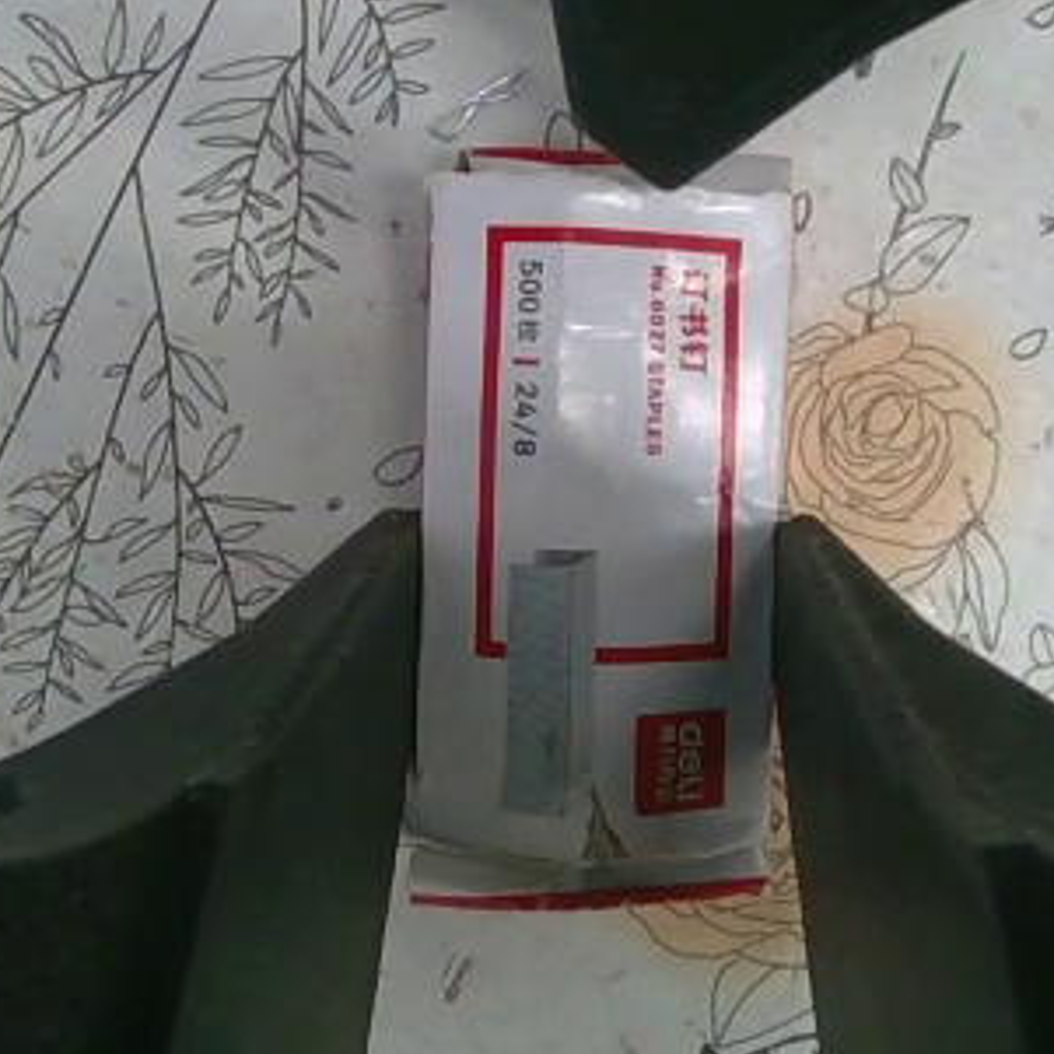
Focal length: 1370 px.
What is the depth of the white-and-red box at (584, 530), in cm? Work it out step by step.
Actual size ≈ 3.5 cm
Edges: (425, 525), (771, 538)
Size in the image = √((771 - 425)² + (538 - 525)²) = 346 px
Distance from the camera = focal length × actual size / size in the image = 1370 × 3.5 / 346 = 13.9 cm
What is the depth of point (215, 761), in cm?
8.2
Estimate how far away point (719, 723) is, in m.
0.137
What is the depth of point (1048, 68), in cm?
15.4
